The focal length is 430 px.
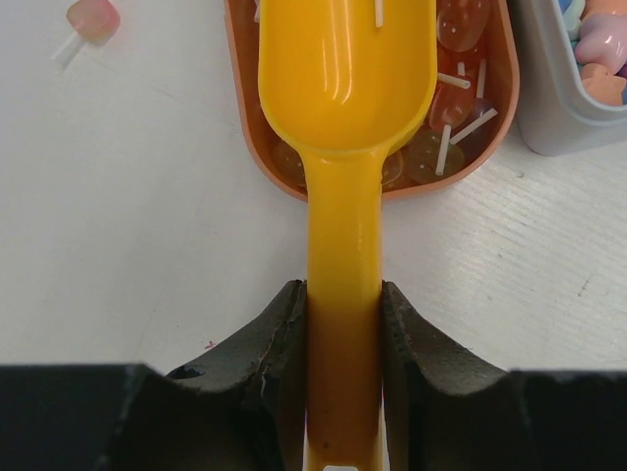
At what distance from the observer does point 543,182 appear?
0.176 meters

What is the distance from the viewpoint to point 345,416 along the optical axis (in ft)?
0.365

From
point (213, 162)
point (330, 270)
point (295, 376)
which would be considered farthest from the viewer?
point (213, 162)

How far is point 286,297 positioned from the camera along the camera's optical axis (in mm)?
125

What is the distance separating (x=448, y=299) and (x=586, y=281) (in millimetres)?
59

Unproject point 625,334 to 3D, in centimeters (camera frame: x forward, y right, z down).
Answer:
(16.8, 13.2, 4.2)

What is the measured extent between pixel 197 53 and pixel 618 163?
0.201 metres

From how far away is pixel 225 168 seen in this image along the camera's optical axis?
215mm

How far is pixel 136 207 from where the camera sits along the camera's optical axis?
0.228 meters

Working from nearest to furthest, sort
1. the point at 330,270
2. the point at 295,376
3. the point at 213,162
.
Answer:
the point at 295,376 < the point at 330,270 < the point at 213,162

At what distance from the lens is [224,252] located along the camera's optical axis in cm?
21.6

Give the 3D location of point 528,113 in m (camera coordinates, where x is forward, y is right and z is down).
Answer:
(0.159, 0.083, -0.047)

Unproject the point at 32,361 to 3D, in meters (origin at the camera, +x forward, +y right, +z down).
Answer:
(0.247, -0.154, 0.069)

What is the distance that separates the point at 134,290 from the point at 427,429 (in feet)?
0.675

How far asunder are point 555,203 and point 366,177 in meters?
0.102

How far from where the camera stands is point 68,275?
240 millimetres

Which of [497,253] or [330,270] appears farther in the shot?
[497,253]

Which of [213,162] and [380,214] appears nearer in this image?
[380,214]

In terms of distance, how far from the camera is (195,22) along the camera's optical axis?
0.218 meters

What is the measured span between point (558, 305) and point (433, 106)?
0.330 ft

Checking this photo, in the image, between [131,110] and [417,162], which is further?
[131,110]

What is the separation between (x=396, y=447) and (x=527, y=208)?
0.433ft

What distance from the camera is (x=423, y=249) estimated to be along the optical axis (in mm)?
190
